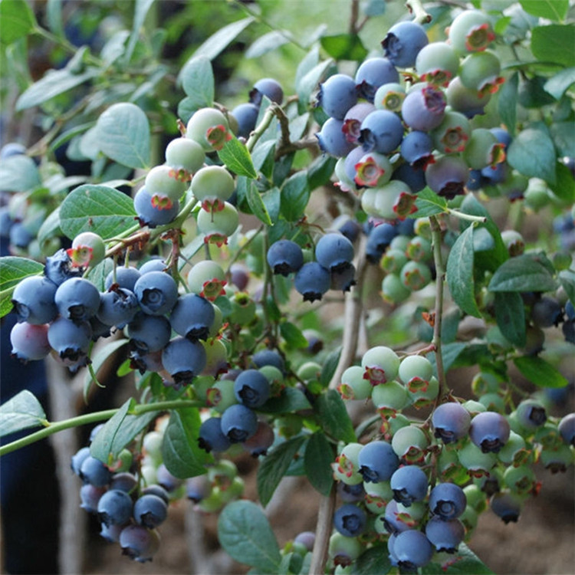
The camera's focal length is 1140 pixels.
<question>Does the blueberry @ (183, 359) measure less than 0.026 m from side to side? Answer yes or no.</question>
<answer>yes</answer>
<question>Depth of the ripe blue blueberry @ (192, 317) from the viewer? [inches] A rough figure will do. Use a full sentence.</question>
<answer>The range from the camera to the ripe blue blueberry @ (192, 317) is 14 in.</answer>
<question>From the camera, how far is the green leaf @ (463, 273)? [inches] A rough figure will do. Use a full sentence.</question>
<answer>The green leaf @ (463, 273) has a depth from the camera of 15 in.</answer>
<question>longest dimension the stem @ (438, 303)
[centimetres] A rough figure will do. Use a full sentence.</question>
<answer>Physically, the stem @ (438, 303) is about 6 cm in length.</answer>
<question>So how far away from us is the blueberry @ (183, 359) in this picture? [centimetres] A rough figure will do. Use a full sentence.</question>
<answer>The range from the camera to the blueberry @ (183, 359) is 35 cm.</answer>
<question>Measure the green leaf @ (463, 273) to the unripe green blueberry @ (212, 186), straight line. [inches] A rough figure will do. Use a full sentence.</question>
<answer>In the real scene, the green leaf @ (463, 273) and the unripe green blueberry @ (212, 186) are separated by 4 in, point to point.</answer>
